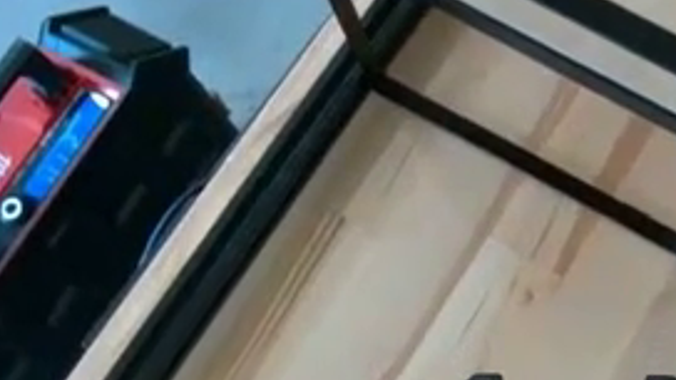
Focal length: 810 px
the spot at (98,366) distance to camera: 409 millimetres
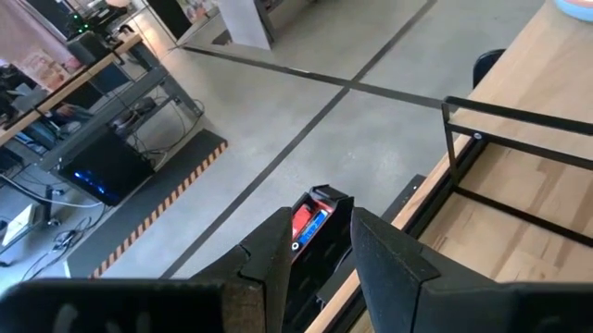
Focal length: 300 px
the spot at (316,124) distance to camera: 2094 millimetres
